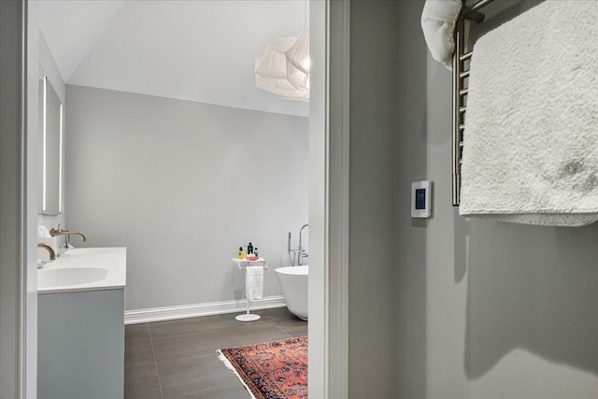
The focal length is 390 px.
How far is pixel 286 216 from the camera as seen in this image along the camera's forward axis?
4.45 m

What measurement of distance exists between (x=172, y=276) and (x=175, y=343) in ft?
2.82

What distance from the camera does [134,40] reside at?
11.0 feet

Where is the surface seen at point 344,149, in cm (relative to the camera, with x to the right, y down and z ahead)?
(15, -16, 124)

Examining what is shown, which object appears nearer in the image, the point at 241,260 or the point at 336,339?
the point at 336,339

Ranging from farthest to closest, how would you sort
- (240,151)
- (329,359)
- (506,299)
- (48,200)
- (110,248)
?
(240,151), (110,248), (48,200), (329,359), (506,299)

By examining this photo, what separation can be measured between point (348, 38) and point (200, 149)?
2978 millimetres

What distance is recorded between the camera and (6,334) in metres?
0.93

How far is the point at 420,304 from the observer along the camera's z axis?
4.03 feet

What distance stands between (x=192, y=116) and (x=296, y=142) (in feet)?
3.94

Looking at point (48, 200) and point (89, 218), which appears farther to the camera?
point (89, 218)

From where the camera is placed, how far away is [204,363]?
275 cm

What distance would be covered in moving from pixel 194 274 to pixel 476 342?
3339 mm

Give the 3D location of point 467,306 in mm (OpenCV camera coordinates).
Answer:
(468, 298, 1074)

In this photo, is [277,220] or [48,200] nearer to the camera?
[48,200]

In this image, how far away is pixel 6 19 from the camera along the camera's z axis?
0.93 metres

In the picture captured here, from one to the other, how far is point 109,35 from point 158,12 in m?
0.48

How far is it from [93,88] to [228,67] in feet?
4.12

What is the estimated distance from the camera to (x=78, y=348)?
174cm

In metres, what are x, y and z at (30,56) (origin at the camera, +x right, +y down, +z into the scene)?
(-0.67, -0.36, 0.97)

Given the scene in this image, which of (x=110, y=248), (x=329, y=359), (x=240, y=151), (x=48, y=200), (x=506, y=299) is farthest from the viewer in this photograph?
(x=240, y=151)

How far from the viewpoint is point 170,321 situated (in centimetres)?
376

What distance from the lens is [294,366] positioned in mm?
2699
